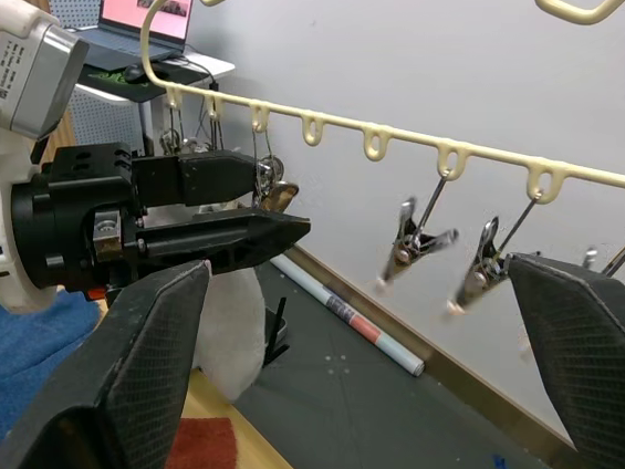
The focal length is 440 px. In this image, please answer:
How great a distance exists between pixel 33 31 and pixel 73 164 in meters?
0.05

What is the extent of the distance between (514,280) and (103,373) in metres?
0.09

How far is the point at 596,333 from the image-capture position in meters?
0.07

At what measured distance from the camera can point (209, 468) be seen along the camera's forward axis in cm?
32.4

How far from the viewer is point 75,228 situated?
16.7 centimetres

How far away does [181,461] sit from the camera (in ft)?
1.06

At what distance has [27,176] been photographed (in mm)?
171

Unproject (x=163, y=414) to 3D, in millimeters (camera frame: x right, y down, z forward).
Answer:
(-26, 31, 76)

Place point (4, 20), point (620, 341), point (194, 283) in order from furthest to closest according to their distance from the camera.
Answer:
point (4, 20)
point (194, 283)
point (620, 341)

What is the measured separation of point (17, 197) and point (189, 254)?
0.07 metres

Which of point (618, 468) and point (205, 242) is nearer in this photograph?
point (618, 468)

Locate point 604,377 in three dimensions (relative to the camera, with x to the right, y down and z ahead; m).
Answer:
(0.048, 0.024, 0.070)

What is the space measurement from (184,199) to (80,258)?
0.206 ft

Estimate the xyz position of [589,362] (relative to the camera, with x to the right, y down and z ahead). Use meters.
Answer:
(0.048, 0.022, 0.073)

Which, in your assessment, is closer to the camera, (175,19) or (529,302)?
(529,302)

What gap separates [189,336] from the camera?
93mm

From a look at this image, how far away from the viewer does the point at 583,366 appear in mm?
75

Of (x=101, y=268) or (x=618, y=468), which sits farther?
(x=101, y=268)

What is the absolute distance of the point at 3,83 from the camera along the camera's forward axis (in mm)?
149

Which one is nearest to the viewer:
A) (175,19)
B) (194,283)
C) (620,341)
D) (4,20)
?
(620,341)

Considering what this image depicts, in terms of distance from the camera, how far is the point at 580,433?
76mm

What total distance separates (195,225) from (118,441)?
0.392 feet
